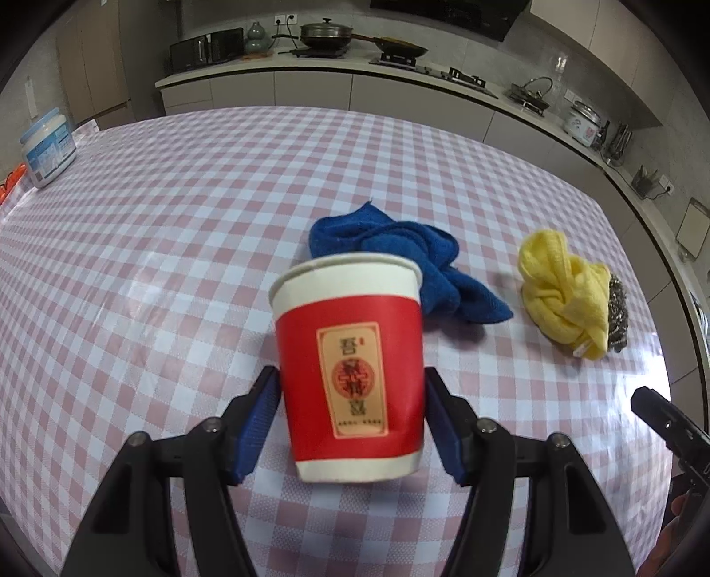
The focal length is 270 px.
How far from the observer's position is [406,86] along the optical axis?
1.033m

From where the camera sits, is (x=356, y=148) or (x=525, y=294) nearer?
(x=525, y=294)

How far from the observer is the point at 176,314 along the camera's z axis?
0.499ft

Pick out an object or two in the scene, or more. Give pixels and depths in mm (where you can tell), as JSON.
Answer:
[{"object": "yellow cloth", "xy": [564, 293], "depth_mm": 145}, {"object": "red paper cup", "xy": [350, 373], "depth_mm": 82}, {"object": "crumpled blue cloth", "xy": [441, 286], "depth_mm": 137}, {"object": "white tub", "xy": [47, 151]}]

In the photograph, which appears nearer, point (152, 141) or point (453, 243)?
point (453, 243)

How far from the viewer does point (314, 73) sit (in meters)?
1.049

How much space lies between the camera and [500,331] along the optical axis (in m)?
0.167

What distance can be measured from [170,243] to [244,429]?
181 millimetres

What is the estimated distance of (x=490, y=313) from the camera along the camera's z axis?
142mm

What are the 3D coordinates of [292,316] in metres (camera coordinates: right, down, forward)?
(-0.019, 0.005, 0.094)

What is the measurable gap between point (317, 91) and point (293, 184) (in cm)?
138.9

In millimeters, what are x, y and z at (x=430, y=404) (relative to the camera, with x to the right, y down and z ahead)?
(32, 38, 93)

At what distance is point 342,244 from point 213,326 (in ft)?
0.301

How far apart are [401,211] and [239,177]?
162mm

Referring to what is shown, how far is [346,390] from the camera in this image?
0.082 metres

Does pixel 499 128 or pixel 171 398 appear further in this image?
pixel 499 128

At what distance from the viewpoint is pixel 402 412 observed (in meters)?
0.083

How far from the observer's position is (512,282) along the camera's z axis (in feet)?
0.631
